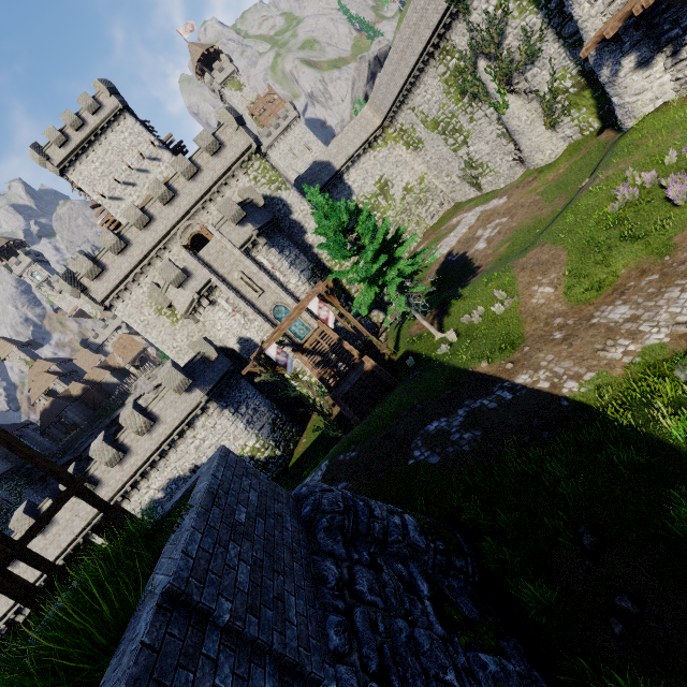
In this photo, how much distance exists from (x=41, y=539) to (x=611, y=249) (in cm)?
3842

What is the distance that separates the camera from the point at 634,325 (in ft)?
36.7

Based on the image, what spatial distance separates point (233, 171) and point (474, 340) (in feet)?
87.9

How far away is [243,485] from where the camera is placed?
5863mm

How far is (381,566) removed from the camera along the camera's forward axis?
627 cm

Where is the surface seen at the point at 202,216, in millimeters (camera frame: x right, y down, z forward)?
(-12855, -11584, 31281)

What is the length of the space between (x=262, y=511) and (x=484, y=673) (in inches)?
165

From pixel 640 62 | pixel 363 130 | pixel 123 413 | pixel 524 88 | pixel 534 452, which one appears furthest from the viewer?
pixel 363 130

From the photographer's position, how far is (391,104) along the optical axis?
37000mm

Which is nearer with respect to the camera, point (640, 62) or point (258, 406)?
point (640, 62)

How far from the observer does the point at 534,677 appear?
19.1ft

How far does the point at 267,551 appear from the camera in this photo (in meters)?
4.87

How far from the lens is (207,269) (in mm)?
28188

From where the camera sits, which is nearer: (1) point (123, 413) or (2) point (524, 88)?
(1) point (123, 413)

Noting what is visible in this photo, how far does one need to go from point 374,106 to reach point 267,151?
131 feet

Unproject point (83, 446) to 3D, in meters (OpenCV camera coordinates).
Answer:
(-40.90, 16.11, 53.97)

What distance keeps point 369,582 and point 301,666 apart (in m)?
2.12

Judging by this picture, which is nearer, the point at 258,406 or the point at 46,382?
the point at 258,406

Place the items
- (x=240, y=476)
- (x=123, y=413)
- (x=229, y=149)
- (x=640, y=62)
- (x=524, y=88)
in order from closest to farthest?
(x=240, y=476) < (x=640, y=62) < (x=123, y=413) < (x=524, y=88) < (x=229, y=149)

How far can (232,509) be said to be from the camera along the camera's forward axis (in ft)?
16.6

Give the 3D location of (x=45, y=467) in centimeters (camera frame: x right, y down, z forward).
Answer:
(-1003, 418, 1157)

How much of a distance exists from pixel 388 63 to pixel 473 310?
95.0 ft

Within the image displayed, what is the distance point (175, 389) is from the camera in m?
24.4
